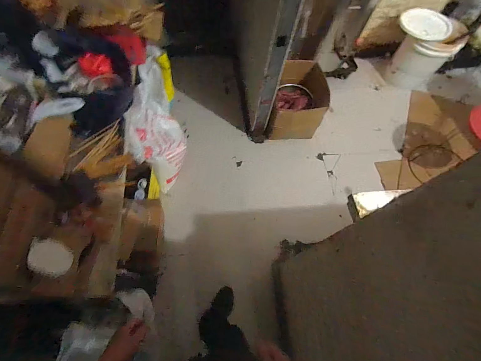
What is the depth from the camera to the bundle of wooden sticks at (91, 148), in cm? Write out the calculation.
Edges: (67, 164), (121, 134)
Actual span across the view ≈ 25.7 cm
Span in the image = sqrt((121 - 67)^2 + (164 - 134)^2) = 62 px
Focal length ≈ 250 px
Depth = focal length * actual span / span in the image = 250 * 25.7 / 62 = 103.6 cm
